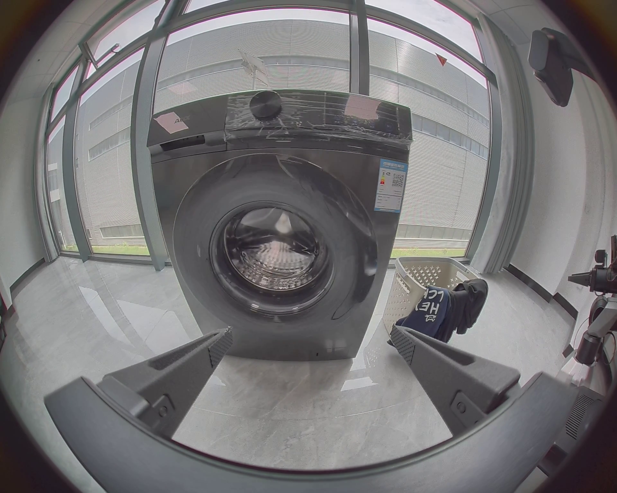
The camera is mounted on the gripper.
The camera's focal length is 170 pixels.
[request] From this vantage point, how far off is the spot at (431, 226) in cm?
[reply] ~126.6 cm
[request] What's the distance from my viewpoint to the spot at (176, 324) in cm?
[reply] ~67.5 cm
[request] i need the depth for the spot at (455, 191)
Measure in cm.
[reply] ~114.0 cm
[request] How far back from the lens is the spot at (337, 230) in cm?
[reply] ~36.7 cm
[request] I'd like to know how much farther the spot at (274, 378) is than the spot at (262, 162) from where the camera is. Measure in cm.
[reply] ~22.5 cm
